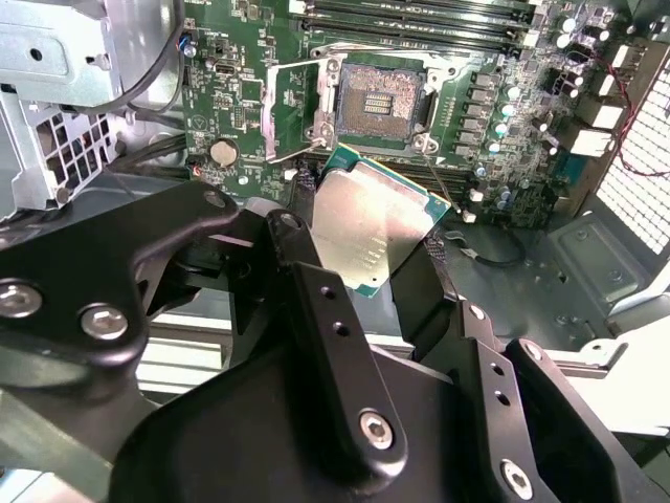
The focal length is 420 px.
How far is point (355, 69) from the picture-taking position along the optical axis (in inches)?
11.24

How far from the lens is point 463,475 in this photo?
0.072 metres

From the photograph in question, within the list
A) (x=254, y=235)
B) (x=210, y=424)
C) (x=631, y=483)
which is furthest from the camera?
(x=254, y=235)

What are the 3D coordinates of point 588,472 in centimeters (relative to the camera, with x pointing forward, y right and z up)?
(8.6, 5.4, -4.7)

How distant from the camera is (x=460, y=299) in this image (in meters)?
0.127

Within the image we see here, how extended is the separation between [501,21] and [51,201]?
0.317 meters

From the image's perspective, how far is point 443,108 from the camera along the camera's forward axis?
0.302 m

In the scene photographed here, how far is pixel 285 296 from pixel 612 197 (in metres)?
0.281

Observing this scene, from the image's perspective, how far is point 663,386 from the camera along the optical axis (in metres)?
0.250

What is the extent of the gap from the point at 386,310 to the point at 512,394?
17.4 cm

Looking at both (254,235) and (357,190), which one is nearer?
(254,235)

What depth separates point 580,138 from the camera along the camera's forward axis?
0.283 m

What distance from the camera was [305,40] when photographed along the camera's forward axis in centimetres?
27.8

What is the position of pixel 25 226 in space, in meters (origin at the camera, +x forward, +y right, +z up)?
(0.271, -0.203, 0.015)

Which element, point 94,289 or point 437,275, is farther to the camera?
point 437,275

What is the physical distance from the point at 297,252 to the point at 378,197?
0.048m

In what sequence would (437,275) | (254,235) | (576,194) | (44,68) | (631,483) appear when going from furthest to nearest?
(576,194) > (44,68) > (437,275) > (254,235) > (631,483)

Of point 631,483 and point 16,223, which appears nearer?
point 631,483

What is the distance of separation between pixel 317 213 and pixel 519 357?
77mm

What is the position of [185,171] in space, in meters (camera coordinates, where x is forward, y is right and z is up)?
(0.353, -0.126, 0.067)

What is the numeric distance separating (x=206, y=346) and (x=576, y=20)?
0.311m

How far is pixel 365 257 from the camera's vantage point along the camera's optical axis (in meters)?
0.155

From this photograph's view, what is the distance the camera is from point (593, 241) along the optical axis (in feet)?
0.908
